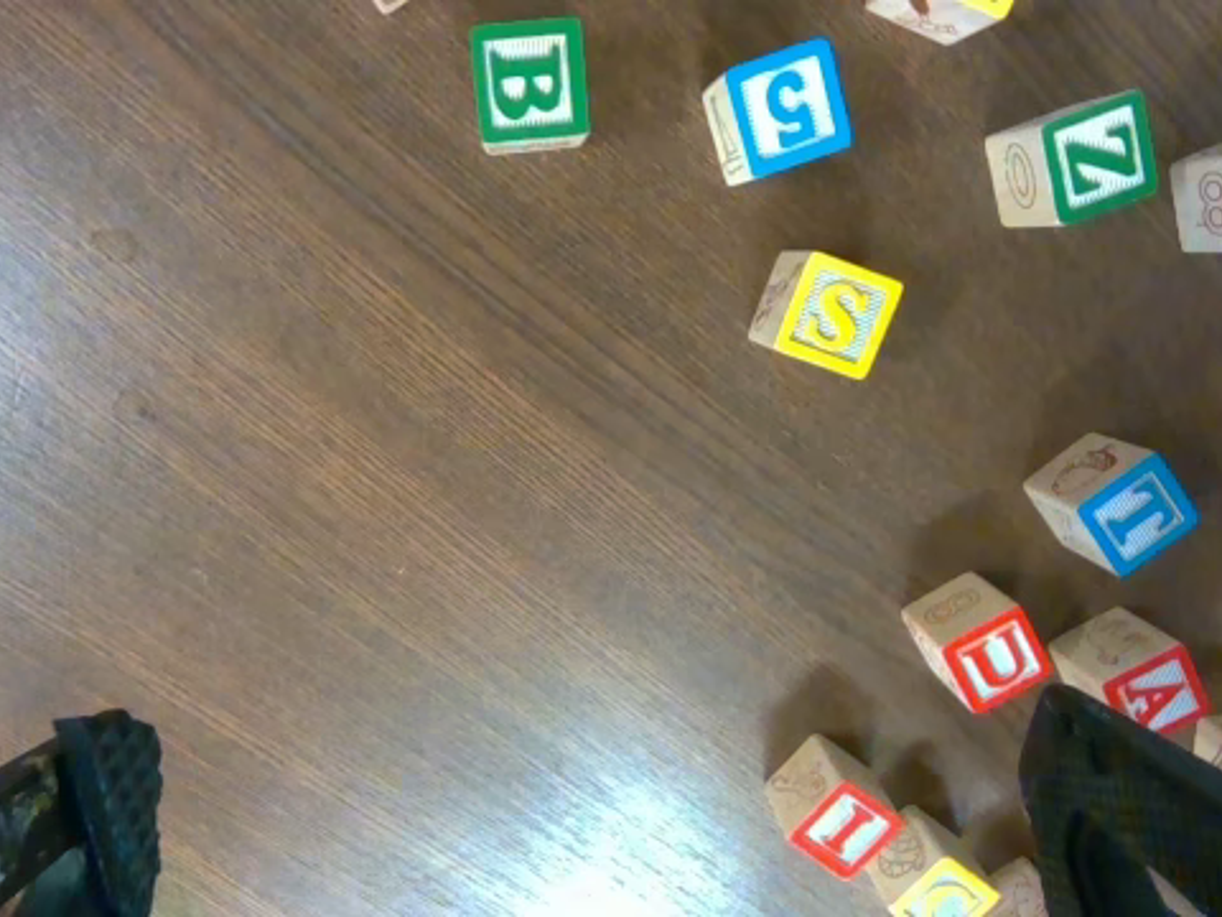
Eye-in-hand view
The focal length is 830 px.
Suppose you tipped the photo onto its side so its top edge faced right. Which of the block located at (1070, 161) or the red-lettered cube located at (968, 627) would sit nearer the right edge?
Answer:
the block
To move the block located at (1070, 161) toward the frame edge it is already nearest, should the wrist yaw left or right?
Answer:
left
